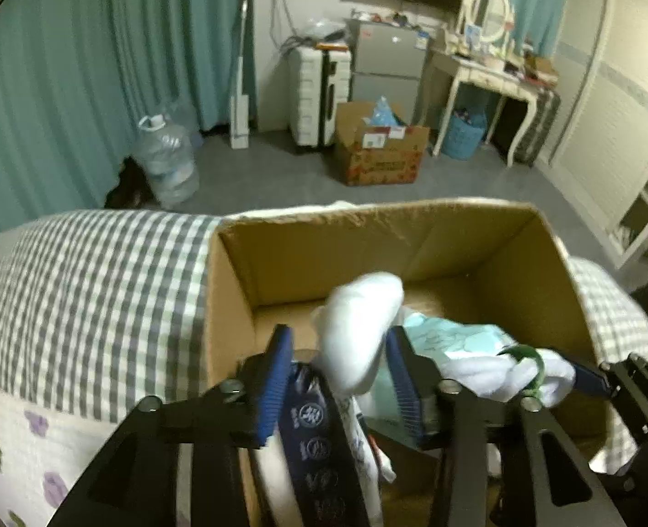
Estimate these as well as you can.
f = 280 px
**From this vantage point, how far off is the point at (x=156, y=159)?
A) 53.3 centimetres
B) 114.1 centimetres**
B)

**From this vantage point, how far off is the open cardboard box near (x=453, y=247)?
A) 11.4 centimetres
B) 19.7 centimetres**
B)

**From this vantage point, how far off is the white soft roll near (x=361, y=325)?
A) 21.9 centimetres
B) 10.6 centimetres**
B)

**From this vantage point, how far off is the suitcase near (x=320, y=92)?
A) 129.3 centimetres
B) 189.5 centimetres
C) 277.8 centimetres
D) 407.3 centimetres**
A)

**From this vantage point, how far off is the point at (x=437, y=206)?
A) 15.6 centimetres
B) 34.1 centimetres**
A)

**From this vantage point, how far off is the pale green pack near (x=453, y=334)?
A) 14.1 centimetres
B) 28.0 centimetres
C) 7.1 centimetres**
A)

